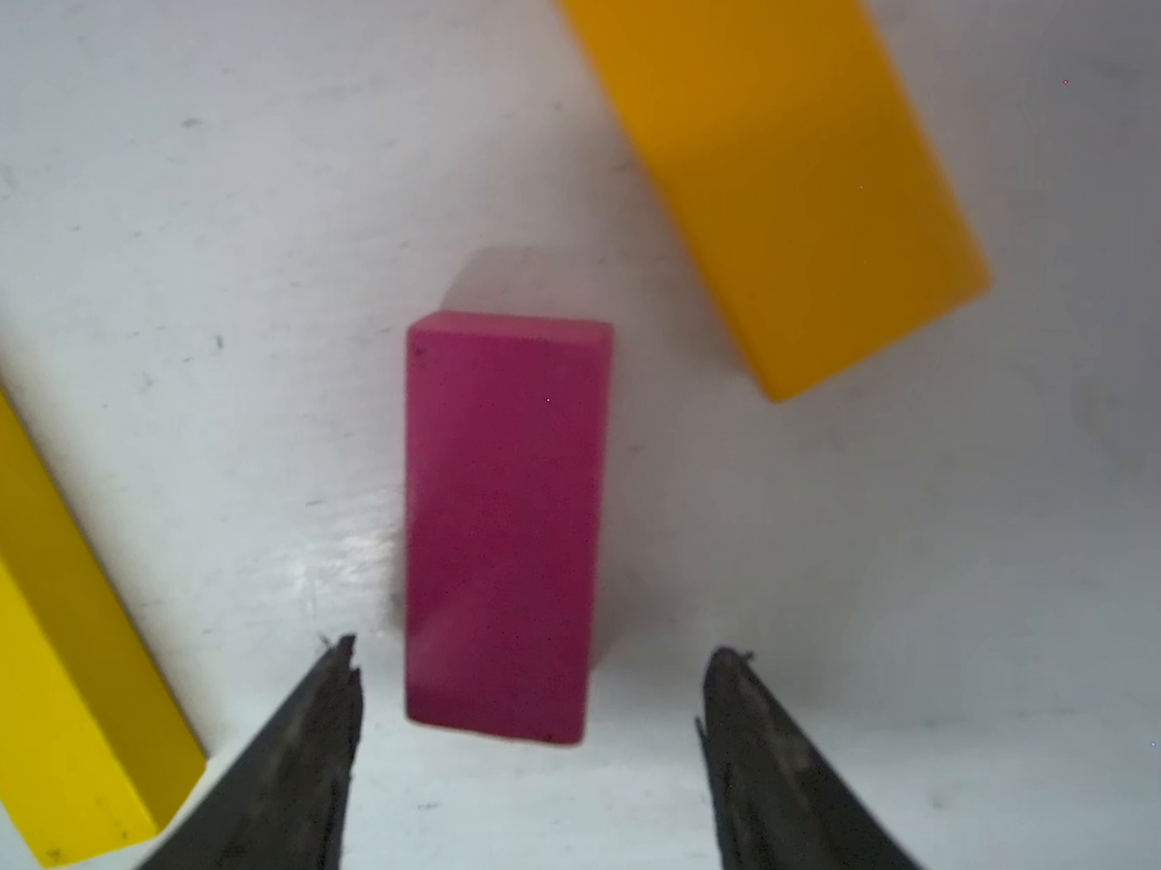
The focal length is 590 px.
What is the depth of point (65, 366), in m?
0.10
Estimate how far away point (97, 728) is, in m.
0.10
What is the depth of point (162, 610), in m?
0.11
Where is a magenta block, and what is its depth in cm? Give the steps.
Position in the image: (505, 449)
Endpoints: (408, 521), (597, 534)
Size in the image = √((597 − 408)² + (534 − 521)²) = 189 px
True size ≈ 2.7 cm
Distance from the camera = focal length × true size ÷ size in the image = 590 × 2.7 ÷ 189 = 8.4 cm
